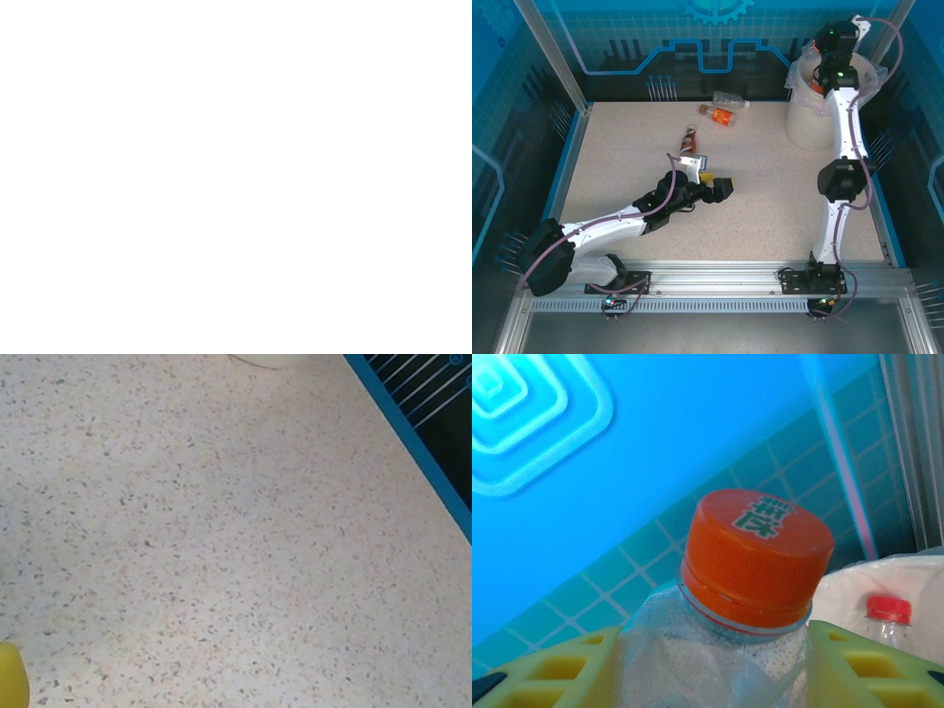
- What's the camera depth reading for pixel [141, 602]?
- The depth is 32.7 cm.
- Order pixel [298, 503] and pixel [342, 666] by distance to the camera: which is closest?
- pixel [342, 666]
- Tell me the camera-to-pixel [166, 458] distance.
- Maybe 39.5 cm.
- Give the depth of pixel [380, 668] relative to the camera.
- Somewhere near 41.1 cm.
